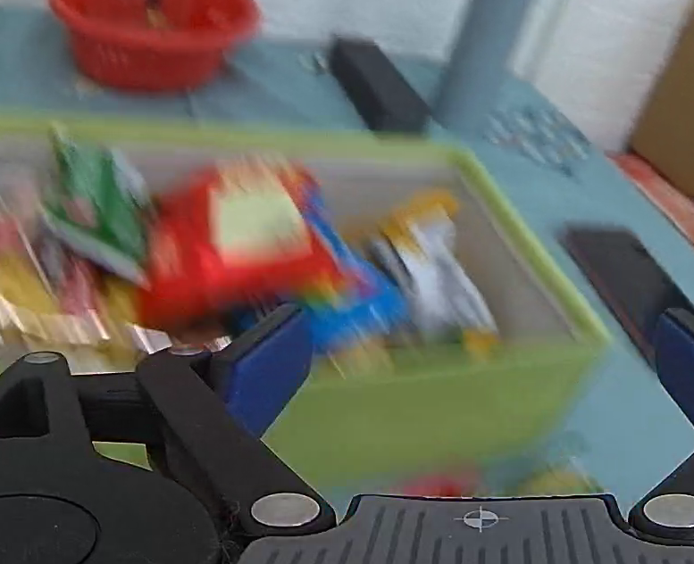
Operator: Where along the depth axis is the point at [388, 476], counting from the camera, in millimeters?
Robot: The camera is 299 millimeters from the point at [388, 476].
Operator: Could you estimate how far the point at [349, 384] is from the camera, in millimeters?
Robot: Around 239 millimeters.
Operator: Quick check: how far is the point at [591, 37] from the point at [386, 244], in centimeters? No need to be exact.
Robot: Best guess: 60 centimeters.
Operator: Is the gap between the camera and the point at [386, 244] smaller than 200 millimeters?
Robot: Nope.
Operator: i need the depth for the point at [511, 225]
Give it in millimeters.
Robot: It's about 341 millimeters away.
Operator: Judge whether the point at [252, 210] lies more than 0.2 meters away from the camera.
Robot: Yep.
